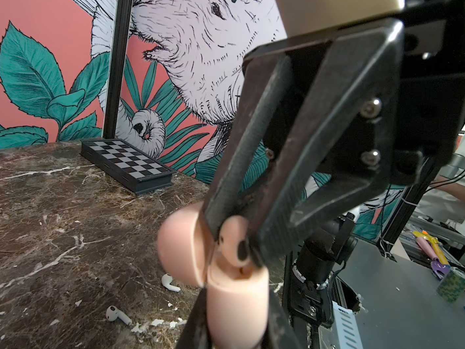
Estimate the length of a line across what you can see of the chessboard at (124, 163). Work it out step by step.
True span ~ 26.0 cm
Opposite edges: (84, 140), (164, 187)
Span in pixels = sqrt((164 - 84)**2 + (187 - 140)**2) = 93 px
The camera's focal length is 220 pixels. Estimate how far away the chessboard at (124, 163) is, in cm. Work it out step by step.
Distance from the camera = focal length * true span / span in pixels = 220 * 26.0 / 93 = 61.5 cm
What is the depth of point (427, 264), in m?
0.68
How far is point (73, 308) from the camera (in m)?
0.27
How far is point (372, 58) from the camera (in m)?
0.07
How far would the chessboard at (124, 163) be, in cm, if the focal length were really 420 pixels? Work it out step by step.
Distance from the camera = focal length * true span / span in pixels = 420 * 26.0 / 93 = 117.4 cm
